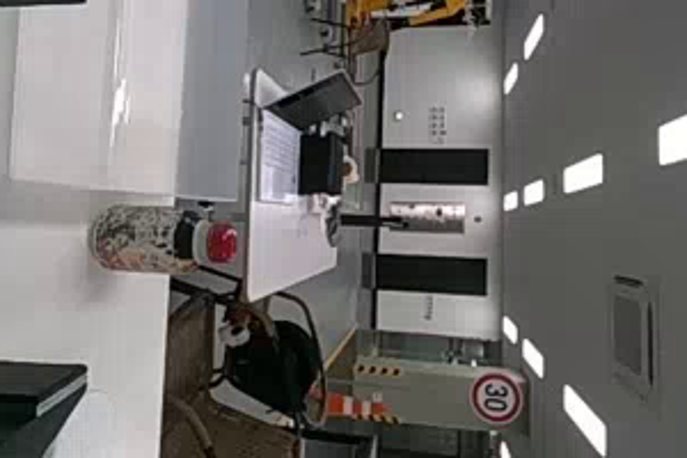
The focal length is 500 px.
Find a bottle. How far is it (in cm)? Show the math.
Location: (147, 239)
Opposite edges: (89, 235), (236, 245)
Apparent size = sqrt((236 - 89)^2 + (245 - 235)^2) = 147 px
Real size ≈ 13.8 cm
Depth = focal length * real size / apparent size = 500 * 13.8 / 147 = 46.9 cm
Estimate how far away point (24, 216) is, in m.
0.39
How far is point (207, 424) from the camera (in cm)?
155.9
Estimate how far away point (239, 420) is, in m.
1.62
